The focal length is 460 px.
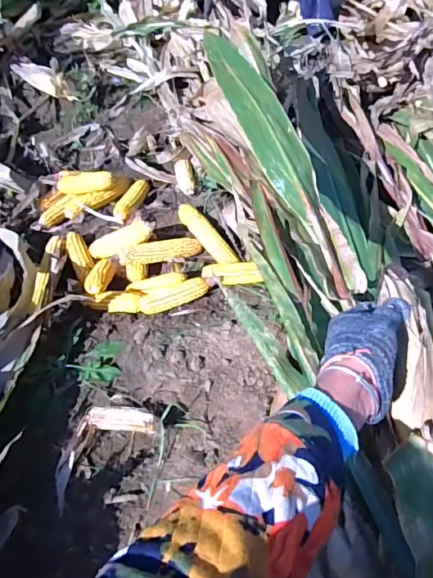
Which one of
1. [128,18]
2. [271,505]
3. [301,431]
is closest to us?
[271,505]

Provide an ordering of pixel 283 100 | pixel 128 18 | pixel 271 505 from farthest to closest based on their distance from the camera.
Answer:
1. pixel 128 18
2. pixel 283 100
3. pixel 271 505

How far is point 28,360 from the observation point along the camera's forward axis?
3.076 feet

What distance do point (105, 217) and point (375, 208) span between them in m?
0.735

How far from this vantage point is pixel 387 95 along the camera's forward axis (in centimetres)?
150.6

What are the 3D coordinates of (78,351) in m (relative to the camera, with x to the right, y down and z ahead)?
(-0.294, 0.133, 1.010)

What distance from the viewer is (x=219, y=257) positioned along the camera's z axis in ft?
3.852

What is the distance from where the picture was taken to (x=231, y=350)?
936mm

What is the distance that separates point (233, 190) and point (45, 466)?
775 millimetres

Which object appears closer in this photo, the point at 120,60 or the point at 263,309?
the point at 263,309

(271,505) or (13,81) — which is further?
(13,81)

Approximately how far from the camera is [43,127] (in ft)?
5.615

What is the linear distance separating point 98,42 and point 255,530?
2.214 meters

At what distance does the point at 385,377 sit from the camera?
0.395m

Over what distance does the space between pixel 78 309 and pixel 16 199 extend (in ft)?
1.727

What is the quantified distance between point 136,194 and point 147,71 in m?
0.805

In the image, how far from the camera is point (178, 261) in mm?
1158

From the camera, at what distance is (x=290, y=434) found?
343mm

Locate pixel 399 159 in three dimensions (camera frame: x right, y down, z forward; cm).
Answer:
(50.2, -35.7, 121.1)

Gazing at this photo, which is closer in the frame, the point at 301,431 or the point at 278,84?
the point at 301,431

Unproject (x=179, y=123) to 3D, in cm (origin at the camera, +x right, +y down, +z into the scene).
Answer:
(-12.0, -55.0, 149.1)

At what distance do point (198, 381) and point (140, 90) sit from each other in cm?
133.9

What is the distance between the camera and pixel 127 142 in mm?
1610
